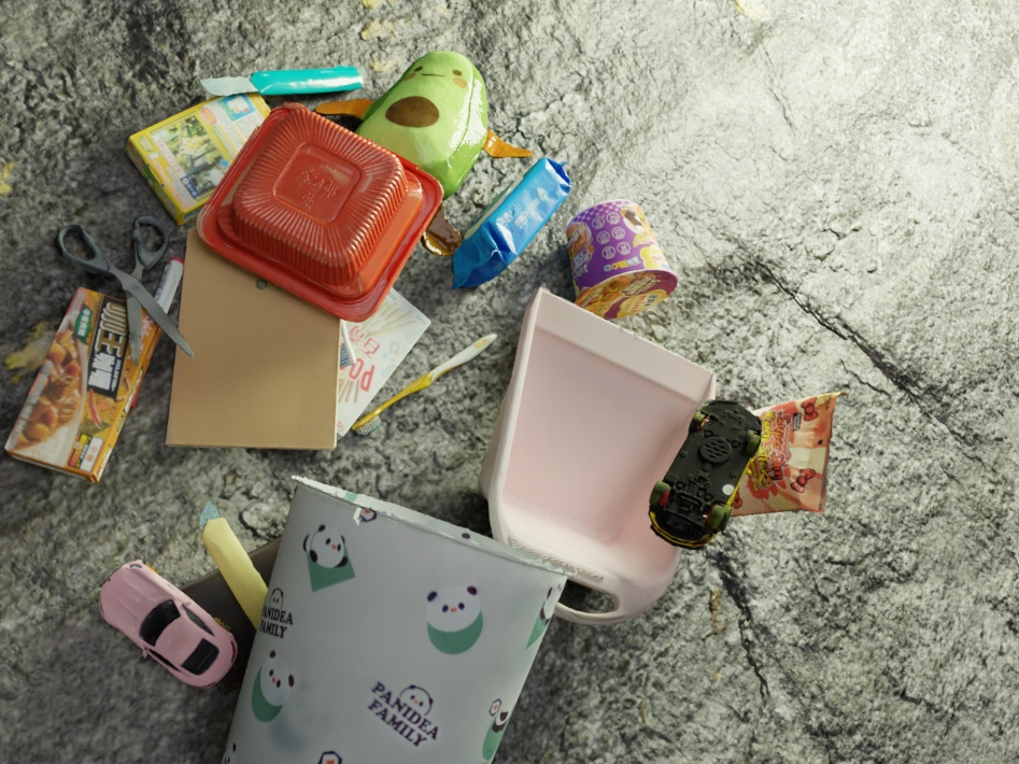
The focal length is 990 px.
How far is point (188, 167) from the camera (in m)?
0.916
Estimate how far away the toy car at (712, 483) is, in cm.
92.5
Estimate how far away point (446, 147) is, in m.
0.945
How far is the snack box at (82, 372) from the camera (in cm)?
82.1
